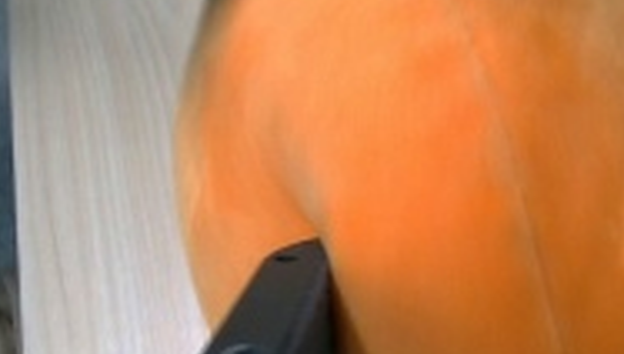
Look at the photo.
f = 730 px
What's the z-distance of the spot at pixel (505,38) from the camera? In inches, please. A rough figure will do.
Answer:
3 inches.
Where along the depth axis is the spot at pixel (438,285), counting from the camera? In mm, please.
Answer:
79 millimeters.
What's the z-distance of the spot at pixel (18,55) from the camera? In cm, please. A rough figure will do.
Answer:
32 centimeters.
